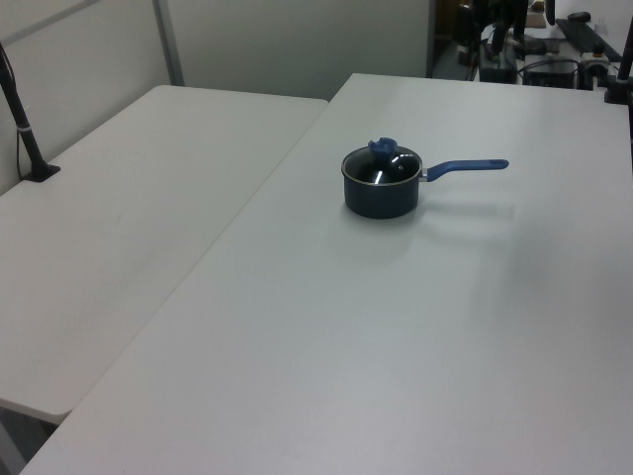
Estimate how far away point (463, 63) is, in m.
1.056
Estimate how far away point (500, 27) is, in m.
1.076
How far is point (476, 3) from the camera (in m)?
0.999
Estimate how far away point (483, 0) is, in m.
0.990
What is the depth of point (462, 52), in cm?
103.9
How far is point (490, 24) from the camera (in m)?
1.033
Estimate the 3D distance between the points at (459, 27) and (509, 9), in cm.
13.1
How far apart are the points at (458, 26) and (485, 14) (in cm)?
5.1
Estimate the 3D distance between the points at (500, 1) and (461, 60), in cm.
11.4
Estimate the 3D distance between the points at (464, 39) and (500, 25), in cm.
12.1
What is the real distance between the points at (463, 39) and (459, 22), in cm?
2.8
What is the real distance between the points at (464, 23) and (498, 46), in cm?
13.3
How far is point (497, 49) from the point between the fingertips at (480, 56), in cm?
4.4
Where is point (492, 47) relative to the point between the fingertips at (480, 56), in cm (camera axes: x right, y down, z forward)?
2.8, -2.5, 2.3
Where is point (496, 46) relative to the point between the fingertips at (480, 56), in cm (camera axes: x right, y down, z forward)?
3.3, -2.5, 1.6
